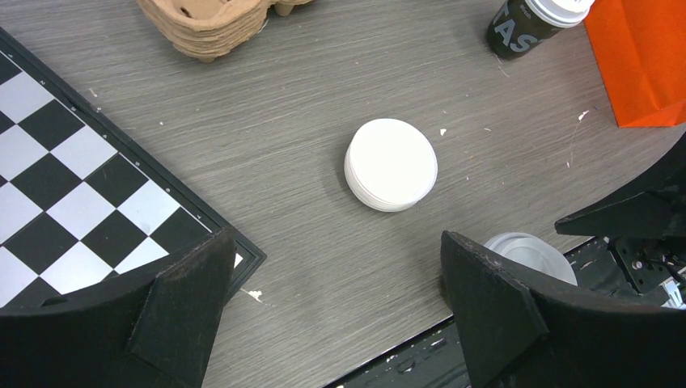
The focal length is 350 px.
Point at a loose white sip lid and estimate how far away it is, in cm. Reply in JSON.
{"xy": [526, 252], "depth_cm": 28.8}
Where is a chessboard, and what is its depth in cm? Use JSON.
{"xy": [65, 186], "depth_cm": 28.6}
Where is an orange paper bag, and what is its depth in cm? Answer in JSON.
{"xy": [643, 56], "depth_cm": 46.8}
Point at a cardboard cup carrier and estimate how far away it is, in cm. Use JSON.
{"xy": [206, 24], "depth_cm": 28.9}
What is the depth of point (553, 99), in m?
0.482
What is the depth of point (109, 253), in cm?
28.2
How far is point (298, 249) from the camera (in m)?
0.342
